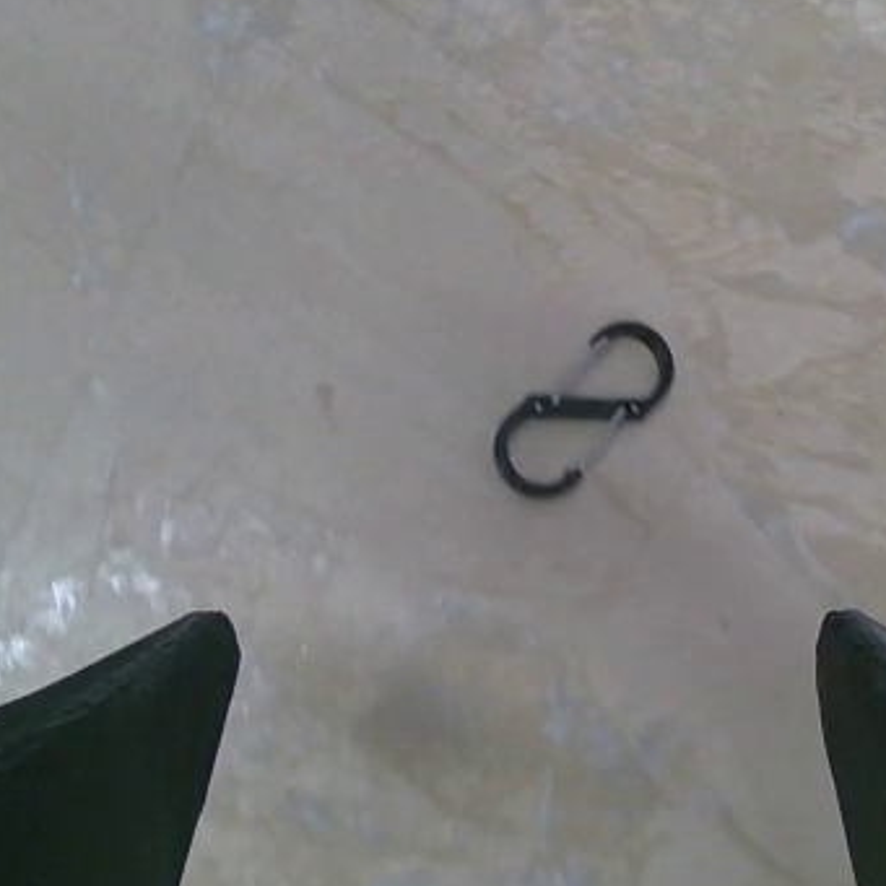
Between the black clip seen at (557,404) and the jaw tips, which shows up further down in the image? the jaw tips
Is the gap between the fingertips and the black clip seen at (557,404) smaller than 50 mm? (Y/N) N
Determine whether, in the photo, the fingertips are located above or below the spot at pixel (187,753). above
